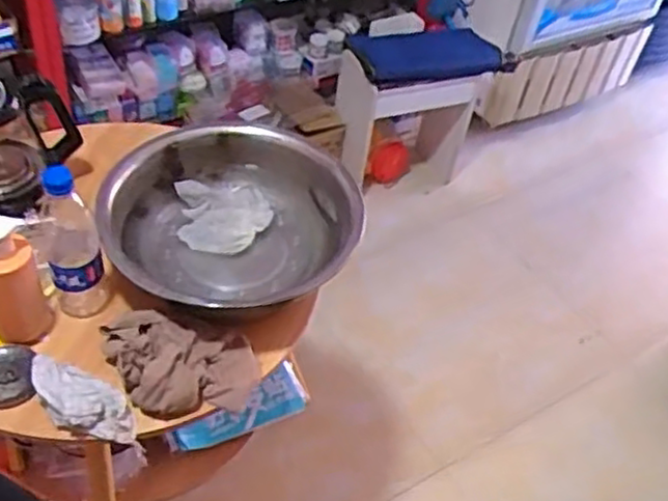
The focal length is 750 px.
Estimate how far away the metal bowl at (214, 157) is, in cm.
101.2
